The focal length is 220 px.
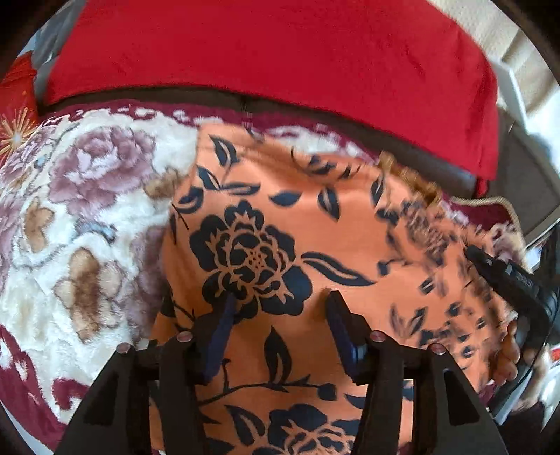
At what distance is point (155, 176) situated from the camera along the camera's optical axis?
164mm

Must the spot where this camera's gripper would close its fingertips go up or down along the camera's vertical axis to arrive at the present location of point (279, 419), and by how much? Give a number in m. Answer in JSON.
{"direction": "down", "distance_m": 0.050}

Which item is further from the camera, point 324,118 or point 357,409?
point 324,118

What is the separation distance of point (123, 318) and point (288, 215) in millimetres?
124

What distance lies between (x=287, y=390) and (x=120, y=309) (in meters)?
0.111

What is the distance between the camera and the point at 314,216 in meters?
0.129

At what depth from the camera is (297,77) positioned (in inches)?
11.68

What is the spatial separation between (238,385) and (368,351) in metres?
0.061

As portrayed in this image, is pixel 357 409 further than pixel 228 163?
No

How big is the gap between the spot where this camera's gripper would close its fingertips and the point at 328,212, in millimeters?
60

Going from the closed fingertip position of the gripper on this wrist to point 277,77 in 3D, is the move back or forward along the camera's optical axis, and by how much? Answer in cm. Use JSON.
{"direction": "forward", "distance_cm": 16.2}

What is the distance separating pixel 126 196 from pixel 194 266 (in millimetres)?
104

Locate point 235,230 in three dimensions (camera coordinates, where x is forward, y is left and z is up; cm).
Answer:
(11.2, 2.3, 0.4)

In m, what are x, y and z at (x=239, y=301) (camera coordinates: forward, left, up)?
(0.100, 0.019, -0.031)

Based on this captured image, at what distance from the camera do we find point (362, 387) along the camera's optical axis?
8.3 cm

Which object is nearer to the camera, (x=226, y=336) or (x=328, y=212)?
(x=226, y=336)

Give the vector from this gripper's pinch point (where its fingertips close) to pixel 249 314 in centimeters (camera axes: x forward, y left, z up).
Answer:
(-3.3, 1.4, -0.2)

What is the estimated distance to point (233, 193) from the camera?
121 millimetres

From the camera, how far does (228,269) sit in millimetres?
105

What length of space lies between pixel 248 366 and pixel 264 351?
1.1 cm

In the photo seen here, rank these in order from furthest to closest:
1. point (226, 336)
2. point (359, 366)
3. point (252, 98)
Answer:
point (252, 98) → point (226, 336) → point (359, 366)

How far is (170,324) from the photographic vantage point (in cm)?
8.9

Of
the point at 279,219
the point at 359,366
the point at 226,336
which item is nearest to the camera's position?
the point at 359,366

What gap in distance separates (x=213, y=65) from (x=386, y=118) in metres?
0.345

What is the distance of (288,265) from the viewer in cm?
11.0

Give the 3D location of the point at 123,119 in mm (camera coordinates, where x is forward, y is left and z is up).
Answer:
(195, 208, 159)

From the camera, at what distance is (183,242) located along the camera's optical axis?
10.5cm
